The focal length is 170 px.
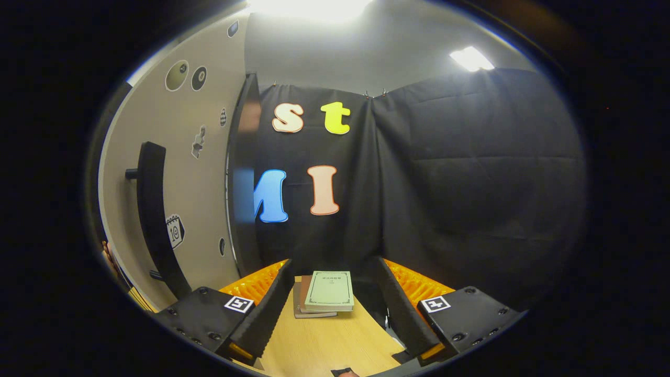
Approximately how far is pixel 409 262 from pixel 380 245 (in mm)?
182

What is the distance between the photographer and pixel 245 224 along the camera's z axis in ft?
1.358

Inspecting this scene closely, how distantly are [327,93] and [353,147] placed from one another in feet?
1.466

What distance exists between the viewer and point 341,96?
34.67 inches

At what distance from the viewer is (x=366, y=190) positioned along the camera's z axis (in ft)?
2.706

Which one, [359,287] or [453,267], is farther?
[359,287]

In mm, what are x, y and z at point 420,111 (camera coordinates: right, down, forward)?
(429, -462, 676)

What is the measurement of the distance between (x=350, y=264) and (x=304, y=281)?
30.7 cm

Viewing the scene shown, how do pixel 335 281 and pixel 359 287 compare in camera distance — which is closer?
pixel 335 281

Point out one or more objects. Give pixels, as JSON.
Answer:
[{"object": "wooden table", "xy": [324, 345]}]

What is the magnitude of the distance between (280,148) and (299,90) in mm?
461

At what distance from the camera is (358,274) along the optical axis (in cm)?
81.3

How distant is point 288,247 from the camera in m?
0.737

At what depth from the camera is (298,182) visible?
2.554 ft

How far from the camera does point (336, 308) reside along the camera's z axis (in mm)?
426

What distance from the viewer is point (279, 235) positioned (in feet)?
2.396

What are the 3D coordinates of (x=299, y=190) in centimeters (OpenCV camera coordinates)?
(-17.6, -0.5, 77.6)

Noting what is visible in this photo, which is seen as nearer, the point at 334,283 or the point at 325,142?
the point at 334,283
